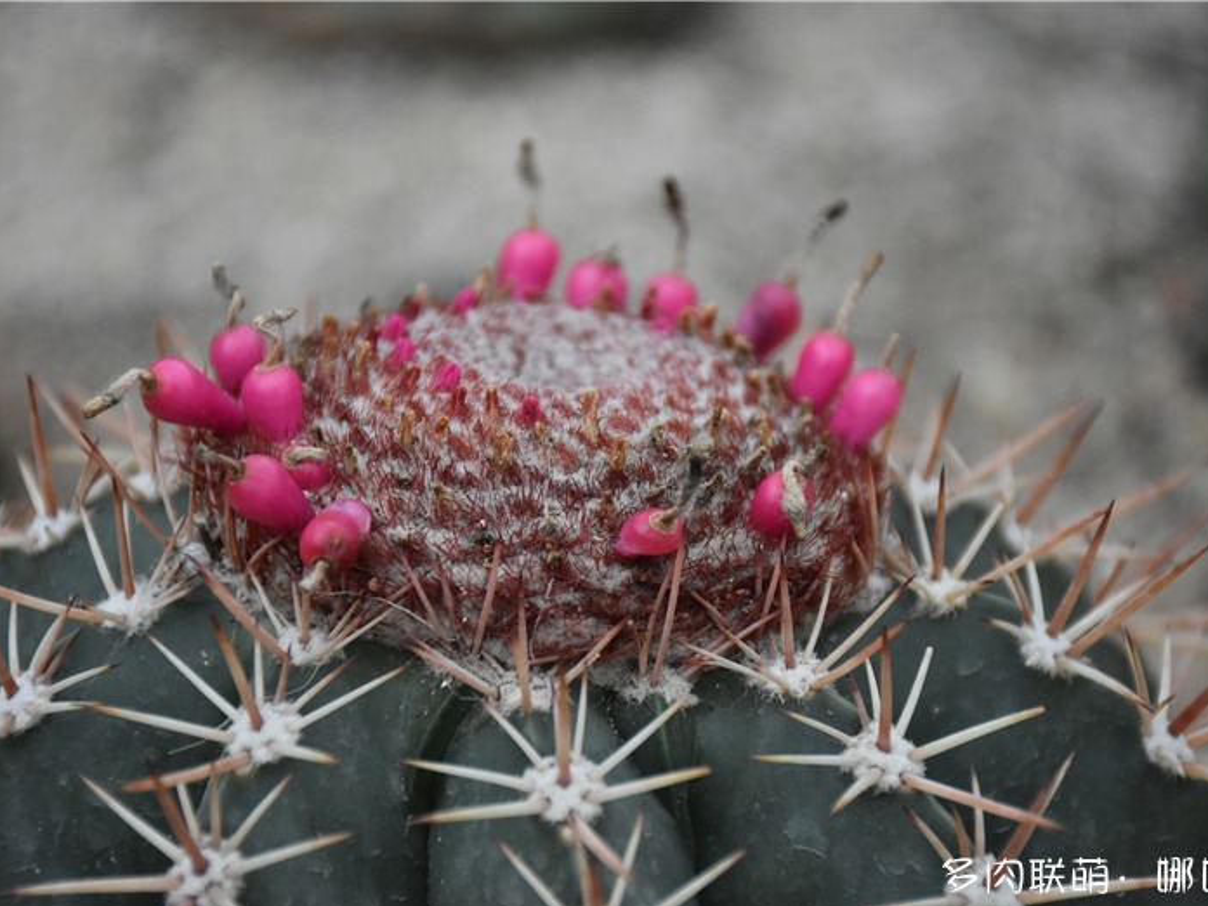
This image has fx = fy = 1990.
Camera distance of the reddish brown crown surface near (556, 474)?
approximately 24 centimeters
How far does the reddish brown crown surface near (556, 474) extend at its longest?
approximately 8 centimeters
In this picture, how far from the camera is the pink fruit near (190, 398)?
approximately 24 centimeters
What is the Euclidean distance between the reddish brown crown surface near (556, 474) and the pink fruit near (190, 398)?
approximately 5 centimeters
